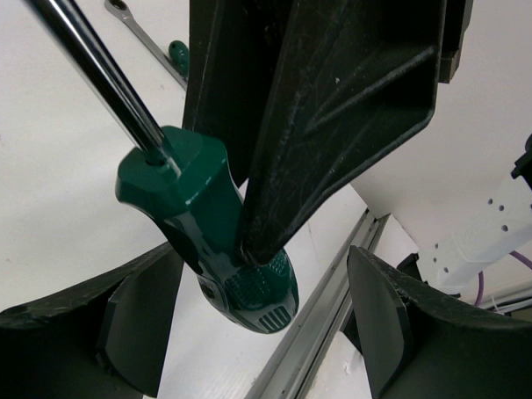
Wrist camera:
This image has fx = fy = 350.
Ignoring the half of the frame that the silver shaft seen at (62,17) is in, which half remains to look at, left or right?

right

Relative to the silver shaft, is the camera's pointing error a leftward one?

no

